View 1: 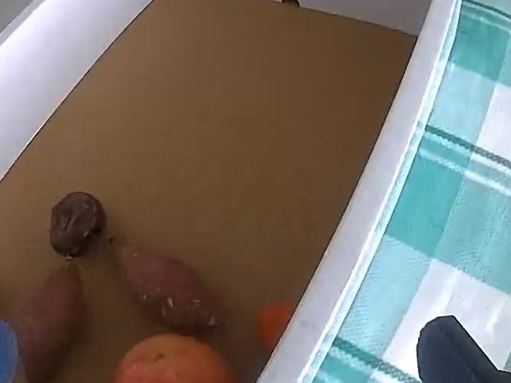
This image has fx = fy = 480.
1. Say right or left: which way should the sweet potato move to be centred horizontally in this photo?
Right
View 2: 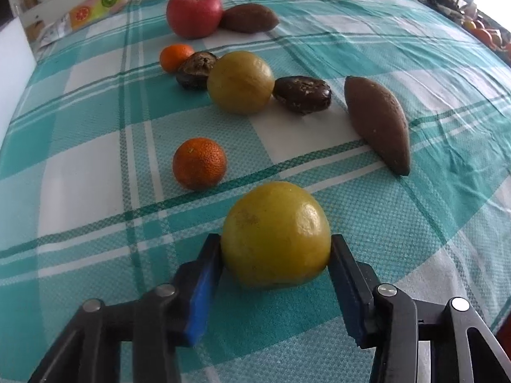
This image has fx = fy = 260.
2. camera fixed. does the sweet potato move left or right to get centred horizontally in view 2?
Left
